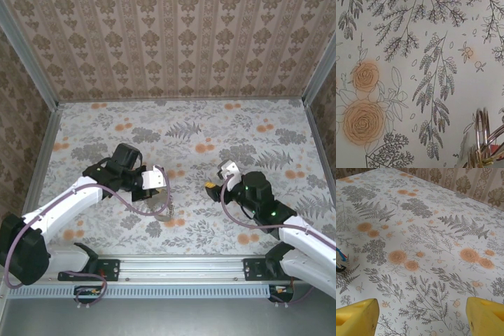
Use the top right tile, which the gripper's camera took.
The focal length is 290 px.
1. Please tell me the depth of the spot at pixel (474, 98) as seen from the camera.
23.3 cm
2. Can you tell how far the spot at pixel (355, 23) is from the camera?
29.4 cm
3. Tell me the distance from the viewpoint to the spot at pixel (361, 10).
29.5 cm
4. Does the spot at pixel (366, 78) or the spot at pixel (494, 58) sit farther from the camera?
The spot at pixel (366, 78)
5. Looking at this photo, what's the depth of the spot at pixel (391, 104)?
25.9 cm
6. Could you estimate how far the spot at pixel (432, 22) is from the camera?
26.4 cm
